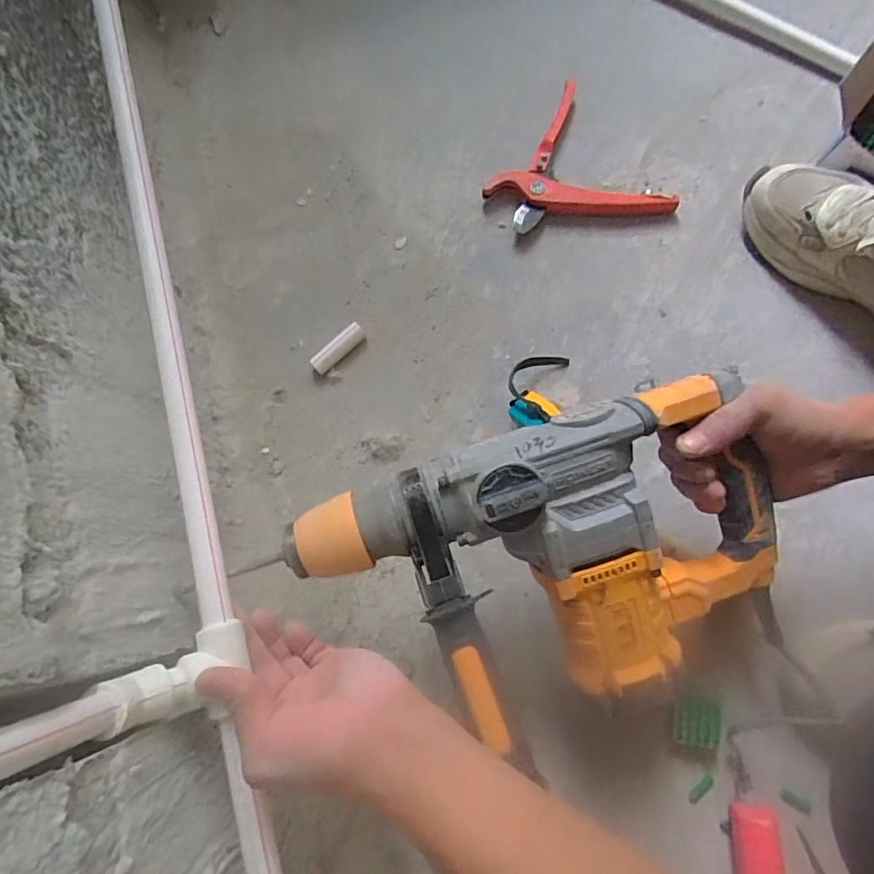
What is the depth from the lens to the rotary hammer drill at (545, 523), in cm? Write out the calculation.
Edges: (276, 558), (738, 378)
Real size parallel to the image plane ≈ 36.9 cm
Size in the image = √((738 − 276)² + (558 − 378)²) = 496 px
Focal length ≈ 560 px
Distance = focal length × real size / size in the image = 560 × 36.9 / 496 = 41.7 cm
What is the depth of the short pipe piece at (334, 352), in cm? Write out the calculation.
Edges: (313, 371), (362, 327)
Real size parallel to the image plane ≈ 7.2 cm
Size in the image = √((362 − 313)² + (371 − 327)²) = 66 px
Distance = focal length × real size / size in the image = 560 × 7.2 / 66 = 61.1 cm
